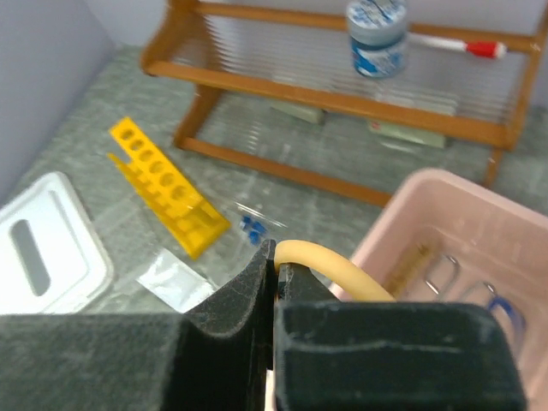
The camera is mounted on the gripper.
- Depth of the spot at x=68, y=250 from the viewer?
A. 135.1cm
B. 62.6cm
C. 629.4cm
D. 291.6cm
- B.
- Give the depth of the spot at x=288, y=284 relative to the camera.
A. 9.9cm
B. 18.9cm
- A.
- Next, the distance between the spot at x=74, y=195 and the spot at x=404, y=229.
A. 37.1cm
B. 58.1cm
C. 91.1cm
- B.
